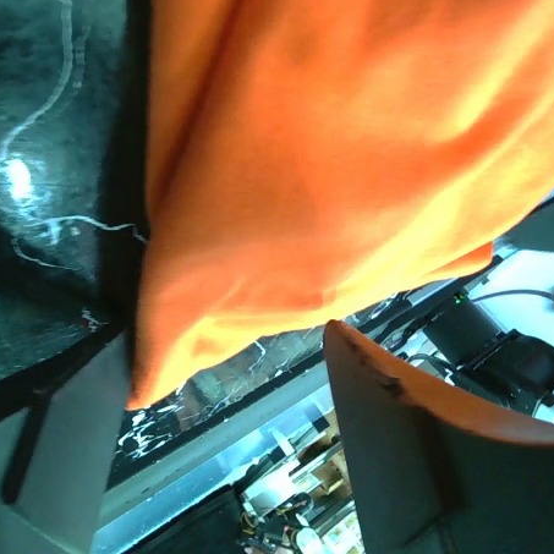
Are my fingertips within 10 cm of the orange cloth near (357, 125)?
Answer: Yes.
